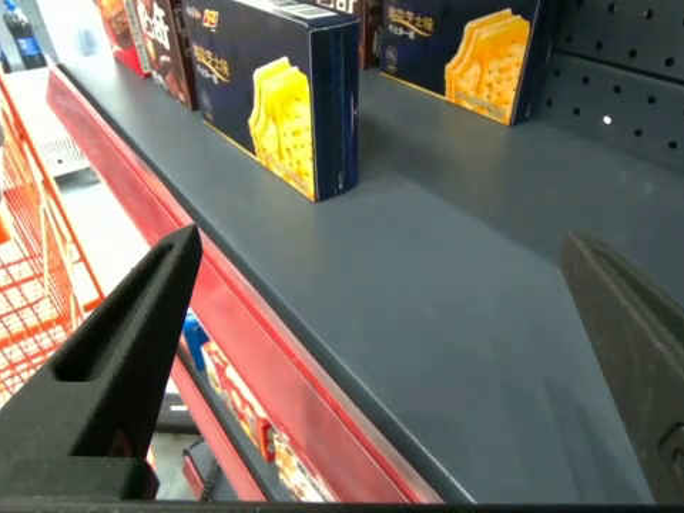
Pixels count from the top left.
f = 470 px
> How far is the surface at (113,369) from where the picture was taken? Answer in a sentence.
The range from the camera to the surface at (113,369) is 7.8 cm.
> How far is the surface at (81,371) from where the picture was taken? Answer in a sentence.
The range from the camera to the surface at (81,371) is 8.2 cm.
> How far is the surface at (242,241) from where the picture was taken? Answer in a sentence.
The range from the camera to the surface at (242,241) is 27.9 cm.
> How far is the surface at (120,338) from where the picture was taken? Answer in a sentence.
The range from the camera to the surface at (120,338) is 8.9 cm.
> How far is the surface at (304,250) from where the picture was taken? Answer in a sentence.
The range from the camera to the surface at (304,250) is 27.3 cm.
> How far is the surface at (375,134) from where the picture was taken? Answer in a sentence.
The range from the camera to the surface at (375,134) is 38.5 cm.
